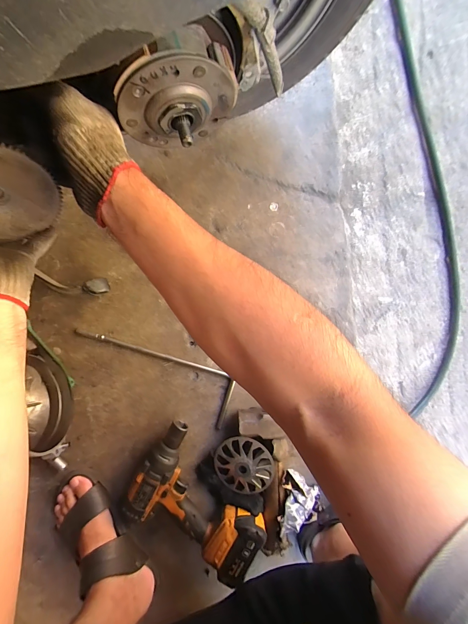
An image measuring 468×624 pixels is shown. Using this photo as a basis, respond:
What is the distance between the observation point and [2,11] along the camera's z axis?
0.111 m

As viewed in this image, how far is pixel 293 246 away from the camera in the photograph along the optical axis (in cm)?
52.1

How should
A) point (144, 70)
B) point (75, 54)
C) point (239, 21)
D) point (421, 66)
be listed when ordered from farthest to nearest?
point (421, 66) → point (239, 21) → point (144, 70) → point (75, 54)

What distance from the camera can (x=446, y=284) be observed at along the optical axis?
1.923 ft

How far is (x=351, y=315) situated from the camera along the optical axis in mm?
537

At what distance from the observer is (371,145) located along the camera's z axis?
55.4cm

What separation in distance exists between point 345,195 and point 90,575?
31.48 inches

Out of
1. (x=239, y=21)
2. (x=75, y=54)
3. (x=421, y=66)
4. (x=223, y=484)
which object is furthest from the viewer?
(x=421, y=66)

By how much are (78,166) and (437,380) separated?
721 millimetres

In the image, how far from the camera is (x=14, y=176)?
0.894 feet

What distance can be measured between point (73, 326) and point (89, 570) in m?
0.402

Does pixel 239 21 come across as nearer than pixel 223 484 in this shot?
Yes

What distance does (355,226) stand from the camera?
548 mm

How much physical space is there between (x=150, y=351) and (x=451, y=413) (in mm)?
648

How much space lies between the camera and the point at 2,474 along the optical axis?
200mm

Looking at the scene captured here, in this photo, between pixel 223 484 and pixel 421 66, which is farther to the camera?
pixel 421 66

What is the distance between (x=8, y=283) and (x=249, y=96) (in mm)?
430

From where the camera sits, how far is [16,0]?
110mm

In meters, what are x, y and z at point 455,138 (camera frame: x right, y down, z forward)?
(0.476, -0.372, 0.587)

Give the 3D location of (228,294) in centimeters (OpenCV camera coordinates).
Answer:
(-0.4, -1.3, 19.6)

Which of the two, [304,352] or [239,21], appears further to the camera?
[239,21]

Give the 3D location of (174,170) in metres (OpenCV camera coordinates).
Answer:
(-0.114, -0.270, 0.521)

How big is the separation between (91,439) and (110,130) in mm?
508
